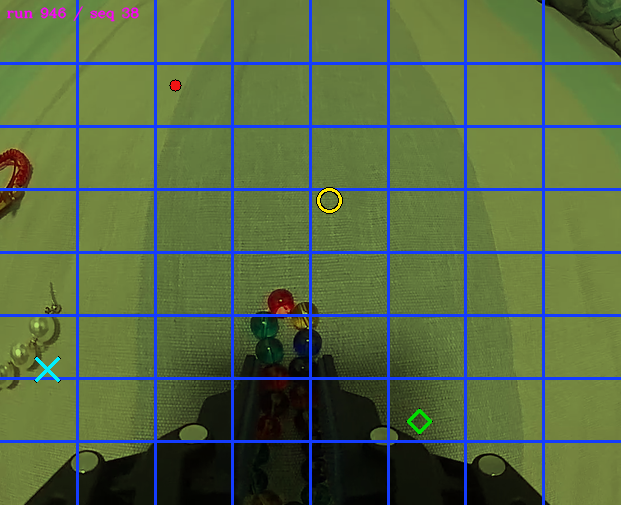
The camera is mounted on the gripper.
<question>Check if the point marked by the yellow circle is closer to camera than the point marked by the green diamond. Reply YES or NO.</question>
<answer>NO</answer>
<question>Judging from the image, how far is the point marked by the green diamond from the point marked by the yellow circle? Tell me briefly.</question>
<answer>About 9.1 centimeters, straight-line.</answer>
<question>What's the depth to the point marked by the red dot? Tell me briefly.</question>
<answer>Close to 17.4 centimeters.</answer>
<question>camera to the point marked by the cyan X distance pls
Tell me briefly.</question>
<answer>Its depth is about 10.2 centimeters.</answer>
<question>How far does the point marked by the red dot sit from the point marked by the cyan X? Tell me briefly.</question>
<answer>About 15.8 centimeters.</answer>
